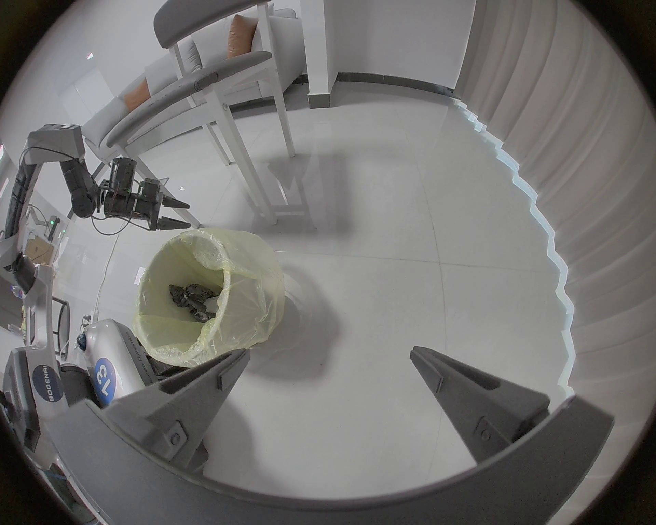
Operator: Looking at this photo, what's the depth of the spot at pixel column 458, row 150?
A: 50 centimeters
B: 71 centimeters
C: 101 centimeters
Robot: B: 71 centimeters
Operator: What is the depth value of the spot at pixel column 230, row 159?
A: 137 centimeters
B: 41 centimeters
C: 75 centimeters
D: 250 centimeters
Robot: C: 75 centimeters
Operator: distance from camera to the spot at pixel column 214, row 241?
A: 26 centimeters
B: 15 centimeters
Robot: A: 26 centimeters
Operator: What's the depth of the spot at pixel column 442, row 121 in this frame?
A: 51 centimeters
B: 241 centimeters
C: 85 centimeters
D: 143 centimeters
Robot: C: 85 centimeters
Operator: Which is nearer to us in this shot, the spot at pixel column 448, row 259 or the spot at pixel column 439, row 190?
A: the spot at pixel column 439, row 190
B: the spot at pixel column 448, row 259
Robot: B: the spot at pixel column 448, row 259
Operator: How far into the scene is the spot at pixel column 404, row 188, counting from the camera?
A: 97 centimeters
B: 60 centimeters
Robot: B: 60 centimeters
